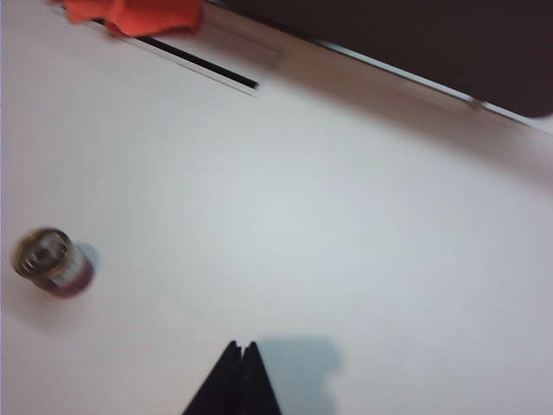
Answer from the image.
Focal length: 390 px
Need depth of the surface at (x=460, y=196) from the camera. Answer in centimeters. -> Around 54.2 cm.
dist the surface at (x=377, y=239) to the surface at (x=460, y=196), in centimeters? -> Roughly 14.1 cm.
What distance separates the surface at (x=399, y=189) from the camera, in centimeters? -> Somewhere near 54.0 cm.
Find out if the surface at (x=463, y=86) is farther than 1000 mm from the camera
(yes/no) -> No
